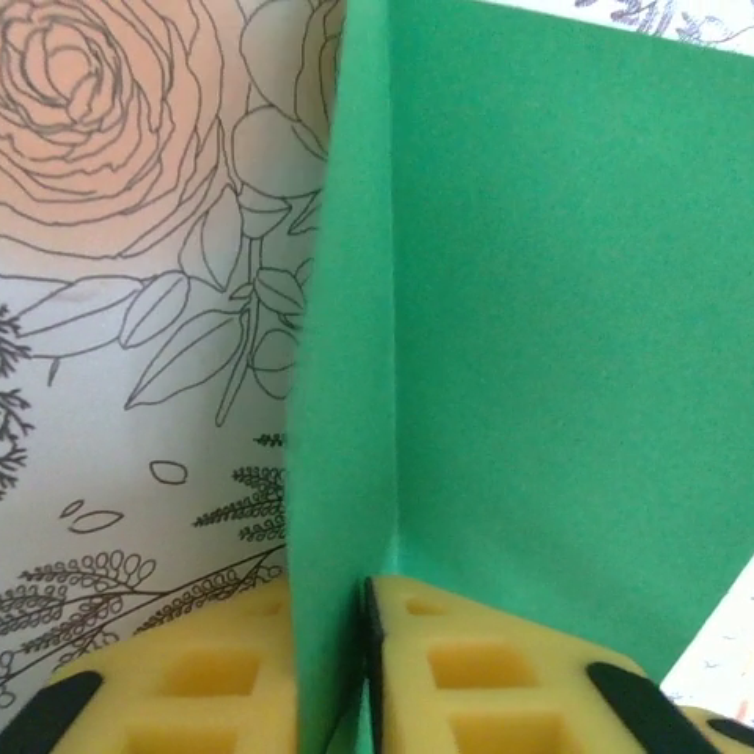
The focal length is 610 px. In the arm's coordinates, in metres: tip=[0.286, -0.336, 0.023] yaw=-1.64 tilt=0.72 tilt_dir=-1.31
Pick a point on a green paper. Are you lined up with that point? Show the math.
Green paper: pixel (599, 286)
Where the gripper would land if lowered straight down: (345, 601)
Offset right in the image ≈ 0.033 m
Offset up in the image ≈ 0.047 m
Image right, in the arm's axes = (cos(yaw), sin(yaw)) = (cos(-1.64), sin(-1.64)) = (-0.069, -0.998)
Image up, in the arm's axes = (-sin(yaw), cos(yaw)) = (0.998, -0.069)
Move = offset right × image right + offset up × image up = 0.033 × (-0.069, -0.998) + 0.047 × (0.998, -0.069) = (0.045, -0.036) m
Target = tip + move = (0.286, -0.336) + (0.045, -0.036) = (0.331, -0.372) m
Distance to move = √(0.045² + (-0.036)²) = 0.058 m
Lined up (within 0.02 m)? 0.058 ≥ 0.02, so no
